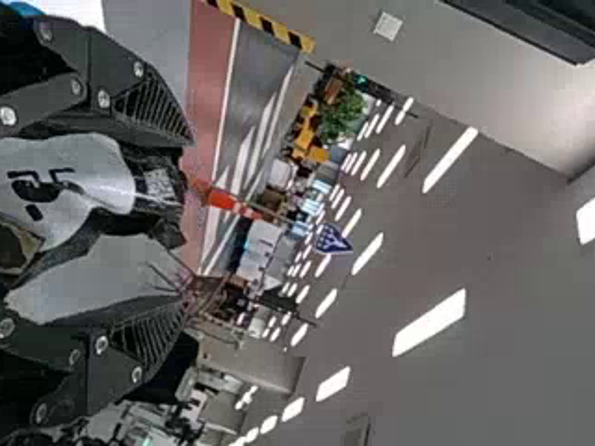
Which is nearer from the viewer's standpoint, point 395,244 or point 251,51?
point 251,51

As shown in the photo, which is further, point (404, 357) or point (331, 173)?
point (331, 173)

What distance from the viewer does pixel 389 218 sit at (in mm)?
6361

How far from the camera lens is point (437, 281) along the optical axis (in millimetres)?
3805

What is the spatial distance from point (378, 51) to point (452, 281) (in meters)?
2.167

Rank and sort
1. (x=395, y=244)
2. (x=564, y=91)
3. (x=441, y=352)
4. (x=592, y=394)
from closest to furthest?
(x=592, y=394) → (x=564, y=91) → (x=441, y=352) → (x=395, y=244)

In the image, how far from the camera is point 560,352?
2014 mm

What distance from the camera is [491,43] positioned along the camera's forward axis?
2.064 meters

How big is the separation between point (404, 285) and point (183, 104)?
9.930 feet

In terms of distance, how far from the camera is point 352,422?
13.738ft

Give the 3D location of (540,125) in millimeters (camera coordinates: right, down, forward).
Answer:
(1448, -584, 2293)

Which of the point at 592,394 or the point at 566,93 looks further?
the point at 566,93

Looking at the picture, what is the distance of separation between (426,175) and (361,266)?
6.160ft

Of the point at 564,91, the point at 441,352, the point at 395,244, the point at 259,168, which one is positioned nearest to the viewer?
the point at 564,91

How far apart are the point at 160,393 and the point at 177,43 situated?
3563 mm

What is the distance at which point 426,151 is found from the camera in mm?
6070

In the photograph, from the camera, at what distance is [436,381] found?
3.054 m

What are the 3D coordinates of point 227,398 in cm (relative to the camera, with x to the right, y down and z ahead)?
(-138.2, 353.2, 816.8)

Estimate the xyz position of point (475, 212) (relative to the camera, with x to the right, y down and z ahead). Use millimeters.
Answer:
(1682, -97, 3696)

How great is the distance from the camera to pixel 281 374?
781.3 centimetres

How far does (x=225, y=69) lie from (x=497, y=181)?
2.672 metres

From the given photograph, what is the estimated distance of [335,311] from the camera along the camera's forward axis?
6.995 meters

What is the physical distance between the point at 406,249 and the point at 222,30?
3.283 m
